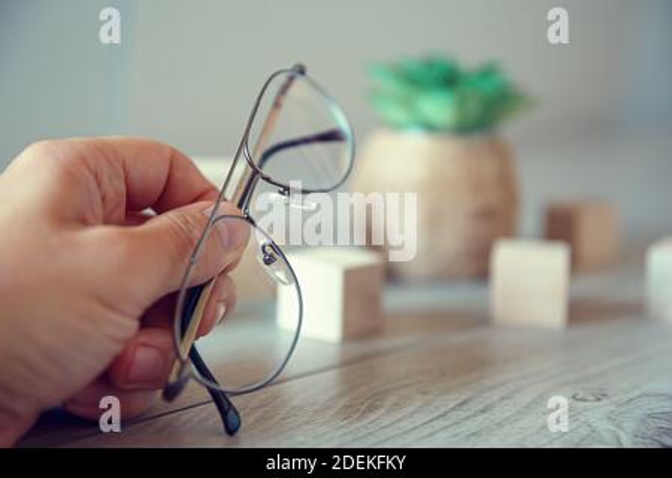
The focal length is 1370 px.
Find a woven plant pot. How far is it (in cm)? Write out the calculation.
Location: (444, 197)
Edges: (386, 130), (489, 254)
Size in the image = √((489 - 386)² + (254 - 130)²) = 161 px
Real size ≈ 7.8 cm
Depth = focal length · real size / size in the image = 1370 · 7.8 / 161 = 66.4 cm
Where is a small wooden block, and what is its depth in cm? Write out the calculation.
Location: (335, 293)
Edges: (278, 309), (383, 278)
Size in the image = √((383 - 278)² + (309 - 278)²) = 109 px
Real size ≈ 4.4 cm
Depth = focal length · real size / size in the image = 1370 · 4.4 / 109 = 55.3 cm
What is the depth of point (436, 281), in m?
0.669
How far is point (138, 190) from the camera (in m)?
0.462
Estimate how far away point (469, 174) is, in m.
0.660
